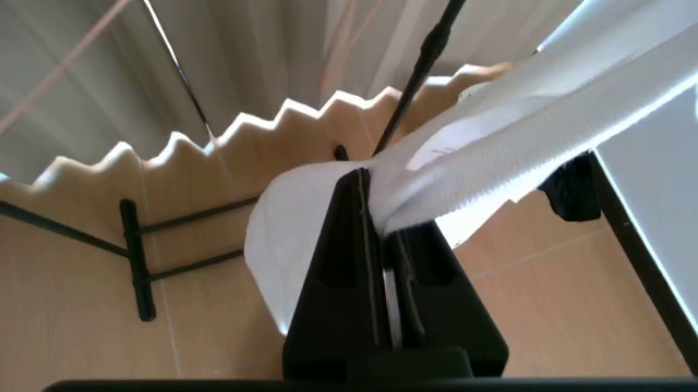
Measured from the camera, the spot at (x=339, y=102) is 1.430 metres away.
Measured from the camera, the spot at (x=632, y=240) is 1.355 metres away.
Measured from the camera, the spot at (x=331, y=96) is 1.362 metres away.
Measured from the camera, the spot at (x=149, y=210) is 1.191 metres away.
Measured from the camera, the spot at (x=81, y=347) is 1.036 metres away.
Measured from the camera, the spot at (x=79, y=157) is 1.117 metres away.
